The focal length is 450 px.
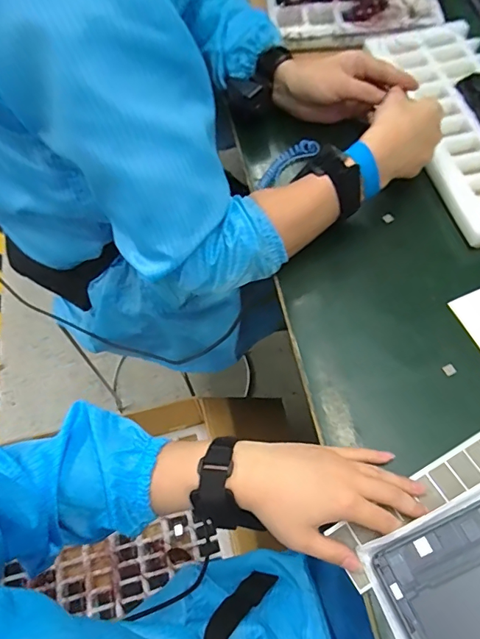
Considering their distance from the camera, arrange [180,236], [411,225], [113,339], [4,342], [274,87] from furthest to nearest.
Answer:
[4,342]
[113,339]
[274,87]
[411,225]
[180,236]

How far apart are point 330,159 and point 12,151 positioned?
0.30 metres

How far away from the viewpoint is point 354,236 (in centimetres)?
55.7

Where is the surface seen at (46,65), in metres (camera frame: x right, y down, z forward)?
(-0.137, -0.179, 0.378)

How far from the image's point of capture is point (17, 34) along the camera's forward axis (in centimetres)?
36.9

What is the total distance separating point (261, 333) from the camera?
788mm

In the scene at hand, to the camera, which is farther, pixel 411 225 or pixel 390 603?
pixel 411 225

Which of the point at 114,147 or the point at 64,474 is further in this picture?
the point at 114,147

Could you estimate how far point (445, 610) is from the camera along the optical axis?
31.2cm

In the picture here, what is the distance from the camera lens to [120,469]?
353 millimetres

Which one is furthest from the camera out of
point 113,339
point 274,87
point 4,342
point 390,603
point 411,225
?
point 4,342

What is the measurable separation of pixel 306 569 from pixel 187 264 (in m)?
0.36

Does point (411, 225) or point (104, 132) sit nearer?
point (104, 132)

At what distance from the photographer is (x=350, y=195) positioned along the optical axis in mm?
490

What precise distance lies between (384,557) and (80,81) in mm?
433

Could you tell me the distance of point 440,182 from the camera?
54.4 centimetres

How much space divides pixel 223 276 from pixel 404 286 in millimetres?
202

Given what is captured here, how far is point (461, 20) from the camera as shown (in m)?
0.70

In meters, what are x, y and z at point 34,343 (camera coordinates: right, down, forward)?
(-0.586, 0.080, 1.386)

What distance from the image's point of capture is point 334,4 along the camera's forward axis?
741 mm

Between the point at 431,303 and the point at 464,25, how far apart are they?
1.530 ft

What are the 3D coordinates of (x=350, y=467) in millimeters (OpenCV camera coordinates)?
(94, 126, 362)

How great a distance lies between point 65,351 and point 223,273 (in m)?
1.02
